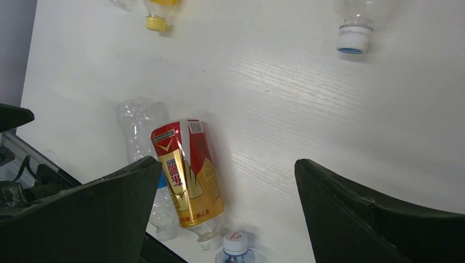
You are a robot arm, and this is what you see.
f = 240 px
1. How far should the hand move laterally to line up with the blue label at (346, 50), in m?
0.125 m to the right.
2. Determine whether the white cap at (354, 34) is within 0.41 m of the end-effector fingertips. Yes or no?
Yes.
3. How far must the jaws travel forward to reach the level of the blue label at (346, 50), in m?
0.145 m.
